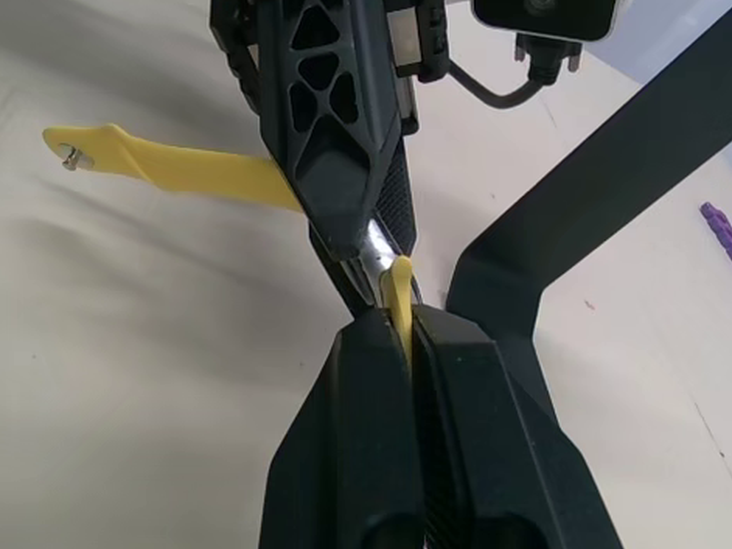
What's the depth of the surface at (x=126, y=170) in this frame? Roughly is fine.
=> 6 inches
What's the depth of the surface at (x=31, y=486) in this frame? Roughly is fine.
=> 5 inches
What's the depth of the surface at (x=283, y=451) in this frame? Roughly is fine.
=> 3 inches
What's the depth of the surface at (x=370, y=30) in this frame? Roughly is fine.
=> 5 inches
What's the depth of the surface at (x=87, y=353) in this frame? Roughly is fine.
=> 7 inches
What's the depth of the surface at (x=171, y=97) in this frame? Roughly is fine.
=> 10 inches
